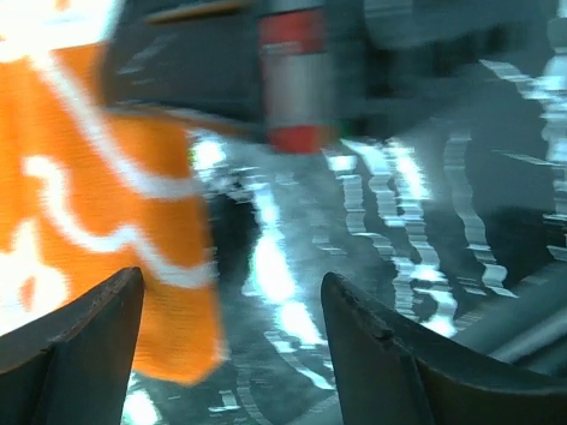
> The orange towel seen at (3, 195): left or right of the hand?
left
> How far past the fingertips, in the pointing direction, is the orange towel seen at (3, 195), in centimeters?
4.0
